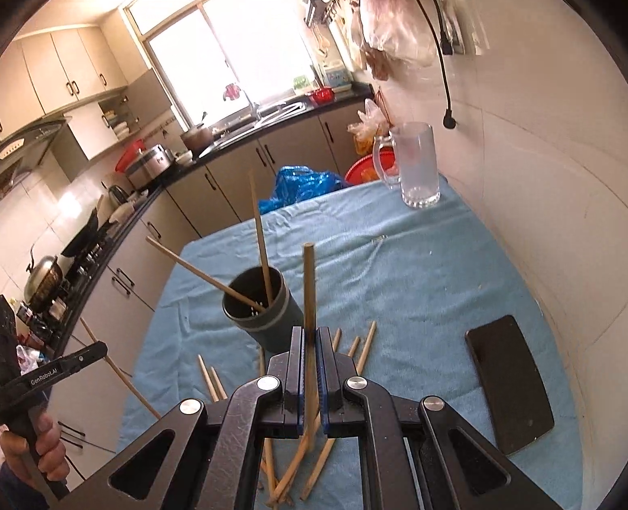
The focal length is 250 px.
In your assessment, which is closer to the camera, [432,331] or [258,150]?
[432,331]

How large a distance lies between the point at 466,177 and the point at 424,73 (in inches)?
13.17

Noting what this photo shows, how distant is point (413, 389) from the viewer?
23.4 cm

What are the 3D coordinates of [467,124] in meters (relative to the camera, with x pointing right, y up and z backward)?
(0.378, 0.328, -0.465)

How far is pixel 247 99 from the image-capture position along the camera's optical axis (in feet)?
5.054

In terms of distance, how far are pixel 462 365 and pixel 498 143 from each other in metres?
0.448

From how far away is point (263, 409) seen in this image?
65mm

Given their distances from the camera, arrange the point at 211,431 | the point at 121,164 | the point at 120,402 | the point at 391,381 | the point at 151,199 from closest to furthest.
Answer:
1. the point at 211,431
2. the point at 391,381
3. the point at 120,402
4. the point at 151,199
5. the point at 121,164

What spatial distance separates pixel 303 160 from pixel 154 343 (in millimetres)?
1278

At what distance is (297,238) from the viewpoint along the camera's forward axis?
0.505m

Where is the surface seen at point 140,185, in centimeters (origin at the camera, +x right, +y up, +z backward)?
(-119.1, 49.9, -136.9)

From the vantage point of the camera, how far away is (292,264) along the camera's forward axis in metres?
0.451

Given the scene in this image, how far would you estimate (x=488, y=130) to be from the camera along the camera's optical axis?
392 mm

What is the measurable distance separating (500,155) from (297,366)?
1.865 feet

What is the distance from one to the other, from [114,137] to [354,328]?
6.641 ft

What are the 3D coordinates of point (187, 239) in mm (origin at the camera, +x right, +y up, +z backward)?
(-884, 119, -1582)

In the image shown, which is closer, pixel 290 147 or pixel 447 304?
pixel 447 304

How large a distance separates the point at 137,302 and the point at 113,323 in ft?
0.672

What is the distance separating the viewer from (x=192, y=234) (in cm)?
165.8

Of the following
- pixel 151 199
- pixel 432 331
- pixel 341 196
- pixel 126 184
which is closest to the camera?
pixel 432 331

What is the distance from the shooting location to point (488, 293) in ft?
0.913

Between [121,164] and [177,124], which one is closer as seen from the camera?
[121,164]

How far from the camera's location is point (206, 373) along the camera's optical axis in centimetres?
32.7
